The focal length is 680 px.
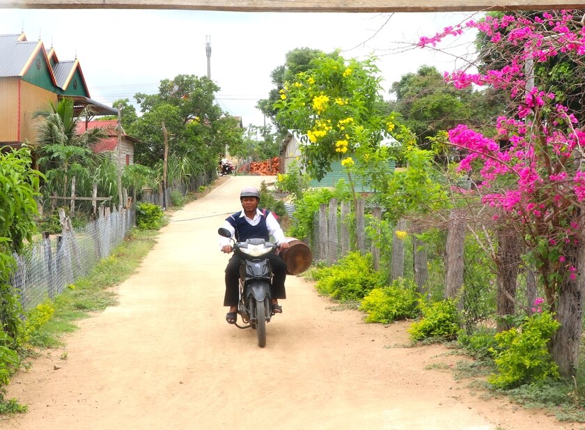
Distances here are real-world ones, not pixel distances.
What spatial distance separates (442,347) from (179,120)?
36.3m

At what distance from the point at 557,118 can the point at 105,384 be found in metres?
4.54

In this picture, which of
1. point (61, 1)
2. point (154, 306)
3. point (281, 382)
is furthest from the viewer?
point (154, 306)

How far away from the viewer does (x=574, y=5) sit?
5.11 m

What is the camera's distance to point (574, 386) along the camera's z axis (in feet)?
17.5

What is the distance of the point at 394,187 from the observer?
939cm

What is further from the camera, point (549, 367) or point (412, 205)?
point (412, 205)

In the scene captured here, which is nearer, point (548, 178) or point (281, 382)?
point (548, 178)

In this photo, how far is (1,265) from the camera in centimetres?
523

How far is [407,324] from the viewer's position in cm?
870

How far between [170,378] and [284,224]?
1698cm

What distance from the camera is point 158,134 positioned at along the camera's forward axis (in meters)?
41.7

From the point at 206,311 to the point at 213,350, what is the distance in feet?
8.69

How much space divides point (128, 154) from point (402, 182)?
33225 mm

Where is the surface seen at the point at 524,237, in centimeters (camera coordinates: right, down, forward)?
(192, 18, 564)

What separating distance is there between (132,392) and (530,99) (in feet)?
13.6

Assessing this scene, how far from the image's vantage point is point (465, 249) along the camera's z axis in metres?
7.61

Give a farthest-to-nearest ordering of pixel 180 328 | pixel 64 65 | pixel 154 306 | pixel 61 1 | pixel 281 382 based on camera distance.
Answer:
pixel 64 65 → pixel 154 306 → pixel 180 328 → pixel 281 382 → pixel 61 1

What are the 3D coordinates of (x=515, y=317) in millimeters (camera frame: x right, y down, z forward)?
(1995, 915, 6086)

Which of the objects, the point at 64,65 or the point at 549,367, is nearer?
the point at 549,367

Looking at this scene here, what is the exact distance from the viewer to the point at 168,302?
11.1 meters

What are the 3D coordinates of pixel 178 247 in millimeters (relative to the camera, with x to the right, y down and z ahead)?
(-3493, 983, 20891)

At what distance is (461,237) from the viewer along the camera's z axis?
7.52m
